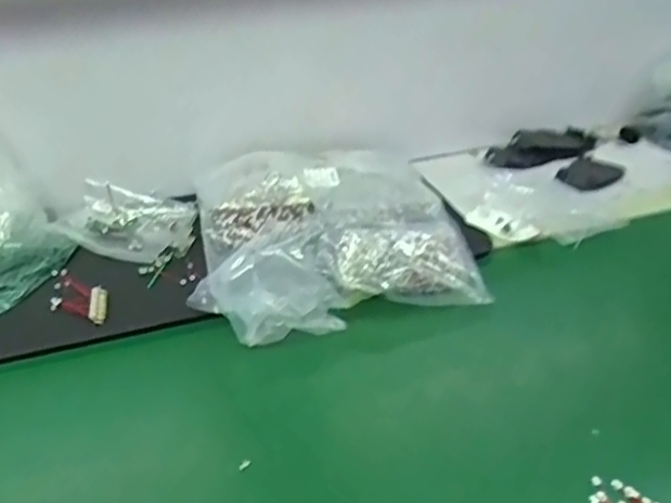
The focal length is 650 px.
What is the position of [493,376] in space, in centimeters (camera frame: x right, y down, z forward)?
(16.8, 13.3, 69.2)

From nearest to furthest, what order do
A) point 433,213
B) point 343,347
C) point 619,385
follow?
point 343,347, point 433,213, point 619,385

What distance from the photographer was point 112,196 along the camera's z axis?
0.925 meters

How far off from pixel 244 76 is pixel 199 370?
3.016 ft

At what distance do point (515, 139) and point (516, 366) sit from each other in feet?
1.497

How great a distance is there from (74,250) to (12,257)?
3.31 inches

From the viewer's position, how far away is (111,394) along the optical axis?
2.331ft

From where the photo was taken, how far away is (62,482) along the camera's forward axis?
0.705 meters

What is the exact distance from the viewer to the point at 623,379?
1166 mm

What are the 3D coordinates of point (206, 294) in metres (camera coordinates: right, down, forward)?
(-0.139, 0.046, 0.702)

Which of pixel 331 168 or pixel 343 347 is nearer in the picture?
pixel 343 347

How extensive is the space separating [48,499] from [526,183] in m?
0.704

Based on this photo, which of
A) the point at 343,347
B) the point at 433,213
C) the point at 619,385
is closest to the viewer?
the point at 343,347

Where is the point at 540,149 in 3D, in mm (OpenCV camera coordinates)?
(344, -172, 1093)

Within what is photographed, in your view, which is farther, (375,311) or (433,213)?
(433,213)

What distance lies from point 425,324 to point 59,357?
391 millimetres

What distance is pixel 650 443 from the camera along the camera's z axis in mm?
1233

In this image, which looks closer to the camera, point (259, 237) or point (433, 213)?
point (259, 237)

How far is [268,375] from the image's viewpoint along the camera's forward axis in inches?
27.82

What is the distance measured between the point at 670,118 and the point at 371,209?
0.763m

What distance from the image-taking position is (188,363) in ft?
2.332

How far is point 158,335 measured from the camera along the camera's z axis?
70.4 centimetres

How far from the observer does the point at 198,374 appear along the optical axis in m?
0.713
